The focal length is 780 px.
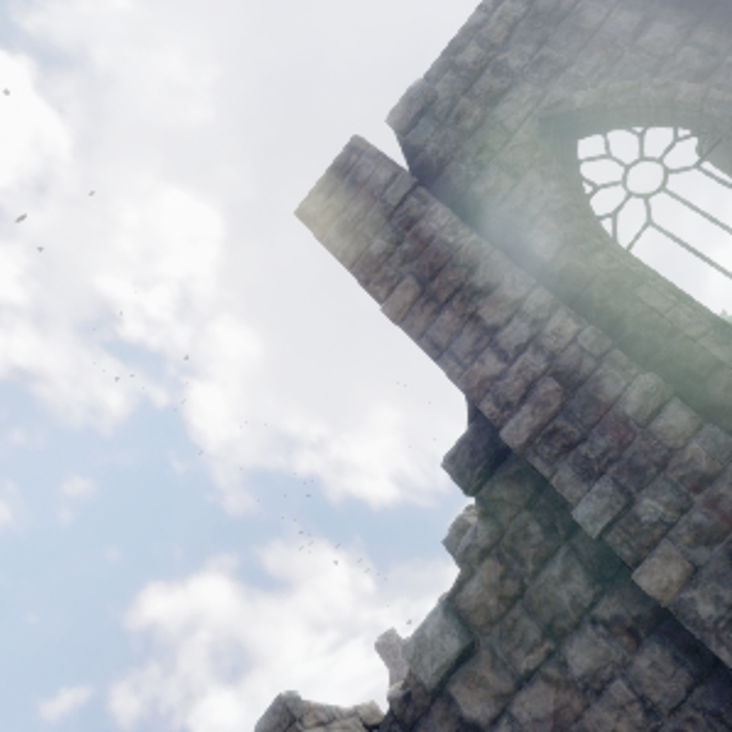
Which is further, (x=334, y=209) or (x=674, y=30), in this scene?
(x=334, y=209)

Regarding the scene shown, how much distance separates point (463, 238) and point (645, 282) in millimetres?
1907

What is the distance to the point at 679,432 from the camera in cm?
659

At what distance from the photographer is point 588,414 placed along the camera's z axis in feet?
23.2

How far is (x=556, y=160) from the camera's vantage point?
8.16 meters

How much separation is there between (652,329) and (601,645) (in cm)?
272

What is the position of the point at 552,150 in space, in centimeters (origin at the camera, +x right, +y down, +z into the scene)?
(206, -238, 820)

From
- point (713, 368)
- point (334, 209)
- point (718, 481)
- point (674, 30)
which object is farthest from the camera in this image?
point (334, 209)

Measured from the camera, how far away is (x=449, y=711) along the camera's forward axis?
774 centimetres

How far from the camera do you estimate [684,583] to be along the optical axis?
251 inches

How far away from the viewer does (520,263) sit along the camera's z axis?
811 cm

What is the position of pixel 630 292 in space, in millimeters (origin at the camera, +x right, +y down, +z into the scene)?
(2542, -737, 7352)

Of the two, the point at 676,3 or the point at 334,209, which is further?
the point at 334,209

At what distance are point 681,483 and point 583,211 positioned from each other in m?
2.98

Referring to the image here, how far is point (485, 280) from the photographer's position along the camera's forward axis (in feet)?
26.0

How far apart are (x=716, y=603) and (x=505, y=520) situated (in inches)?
79.2

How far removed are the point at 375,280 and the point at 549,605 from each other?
3.68 metres

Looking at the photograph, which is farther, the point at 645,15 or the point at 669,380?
the point at 645,15

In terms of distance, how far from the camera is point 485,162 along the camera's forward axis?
8587mm

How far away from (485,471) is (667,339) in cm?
213

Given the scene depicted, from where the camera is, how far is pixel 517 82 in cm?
854

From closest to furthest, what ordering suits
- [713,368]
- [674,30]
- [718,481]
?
[718,481]
[713,368]
[674,30]

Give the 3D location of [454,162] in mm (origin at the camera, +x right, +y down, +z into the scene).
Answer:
(1056, -2410, 8852)
